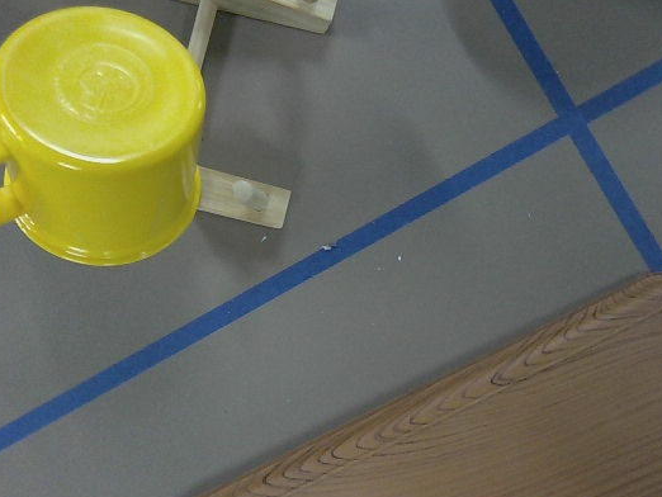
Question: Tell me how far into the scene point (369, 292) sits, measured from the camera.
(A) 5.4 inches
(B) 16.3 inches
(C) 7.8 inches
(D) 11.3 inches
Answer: D

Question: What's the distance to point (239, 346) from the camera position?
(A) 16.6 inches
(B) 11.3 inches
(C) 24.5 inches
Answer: B

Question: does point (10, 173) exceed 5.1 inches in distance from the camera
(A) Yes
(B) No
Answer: A

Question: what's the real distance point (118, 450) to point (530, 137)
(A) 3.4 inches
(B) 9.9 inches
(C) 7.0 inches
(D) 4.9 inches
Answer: B

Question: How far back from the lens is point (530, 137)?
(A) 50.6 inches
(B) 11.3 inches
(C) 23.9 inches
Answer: B

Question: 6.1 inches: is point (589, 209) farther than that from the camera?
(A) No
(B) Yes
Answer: B

